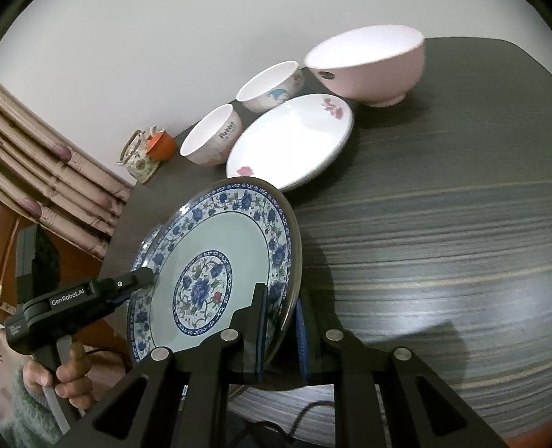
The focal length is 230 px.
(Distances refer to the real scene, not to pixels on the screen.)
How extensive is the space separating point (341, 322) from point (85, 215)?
1.20 meters

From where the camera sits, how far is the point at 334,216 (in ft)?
0.67

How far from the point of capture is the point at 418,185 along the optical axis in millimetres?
168

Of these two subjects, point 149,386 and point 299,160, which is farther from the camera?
point 299,160

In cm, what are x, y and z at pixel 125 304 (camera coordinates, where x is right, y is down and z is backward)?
(-29.5, 15.4, -35.4)

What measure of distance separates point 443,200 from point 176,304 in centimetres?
25.1

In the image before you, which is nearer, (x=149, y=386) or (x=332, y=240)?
(x=149, y=386)

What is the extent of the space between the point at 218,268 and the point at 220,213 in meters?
0.05

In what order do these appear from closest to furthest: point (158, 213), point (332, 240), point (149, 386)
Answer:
1. point (149, 386)
2. point (332, 240)
3. point (158, 213)

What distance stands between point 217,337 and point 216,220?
0.13m

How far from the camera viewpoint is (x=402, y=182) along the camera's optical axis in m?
0.18

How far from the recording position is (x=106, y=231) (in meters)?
0.92

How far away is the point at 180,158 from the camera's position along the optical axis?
522mm

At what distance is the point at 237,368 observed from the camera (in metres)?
0.07

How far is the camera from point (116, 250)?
0.52 meters

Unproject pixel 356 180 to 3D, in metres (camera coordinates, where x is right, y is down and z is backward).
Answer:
(0.078, -0.043, -0.208)

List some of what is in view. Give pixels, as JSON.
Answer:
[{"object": "curtain", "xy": [40, 167]}]

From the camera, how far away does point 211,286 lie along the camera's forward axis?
17.2 cm
